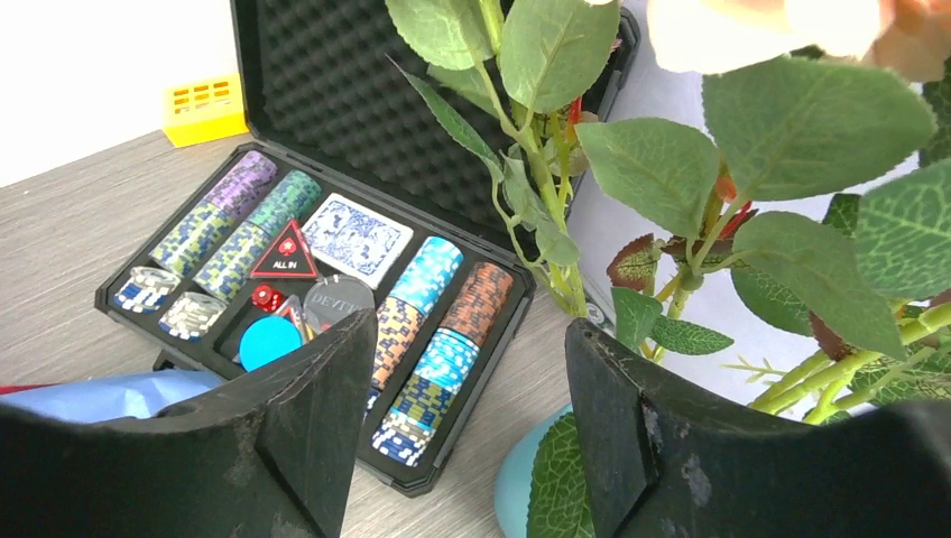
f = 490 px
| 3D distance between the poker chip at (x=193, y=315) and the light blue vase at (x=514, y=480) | 0.288 metres |
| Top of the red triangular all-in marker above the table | 0.067 metres |
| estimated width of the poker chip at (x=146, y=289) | 0.036 metres |
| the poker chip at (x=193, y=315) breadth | 0.043 metres |
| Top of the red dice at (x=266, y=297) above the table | 0.057 metres |
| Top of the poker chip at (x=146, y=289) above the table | 0.064 metres |
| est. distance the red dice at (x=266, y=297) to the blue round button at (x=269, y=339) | 0.041 metres |
